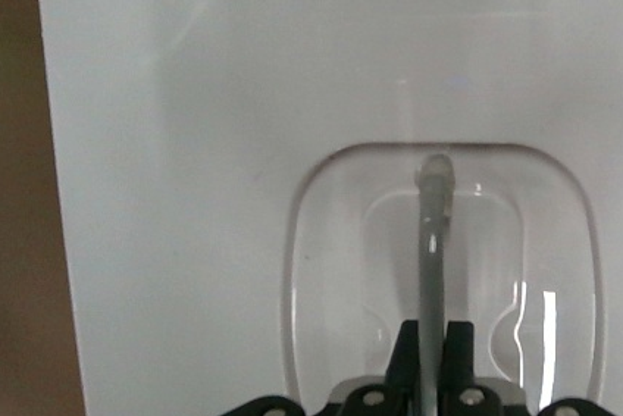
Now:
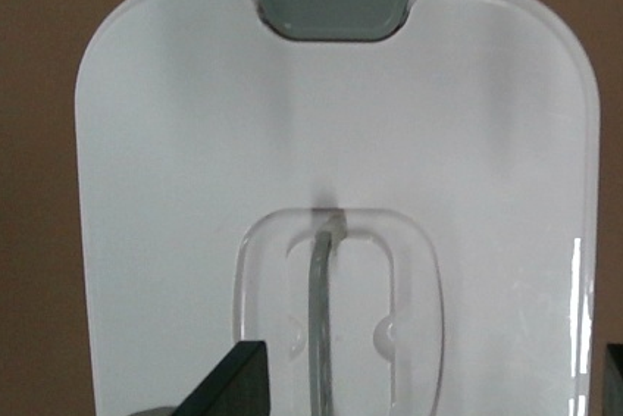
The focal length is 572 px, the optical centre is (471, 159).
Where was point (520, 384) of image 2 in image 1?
out of view
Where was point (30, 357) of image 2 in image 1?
out of view
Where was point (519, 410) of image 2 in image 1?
out of view
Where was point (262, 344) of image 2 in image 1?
on the gripper
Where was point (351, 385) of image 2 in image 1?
out of view
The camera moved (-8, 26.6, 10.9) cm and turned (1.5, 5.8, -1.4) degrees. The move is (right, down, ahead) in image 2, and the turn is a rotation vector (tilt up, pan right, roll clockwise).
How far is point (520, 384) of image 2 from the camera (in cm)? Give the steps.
Match in image 1: out of view, so can't triangulate
Estimated depth ≈ 27.3 cm
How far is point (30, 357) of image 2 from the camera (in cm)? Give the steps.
Match in image 1: out of view, so can't triangulate
Estimated depth ≈ 41.4 cm
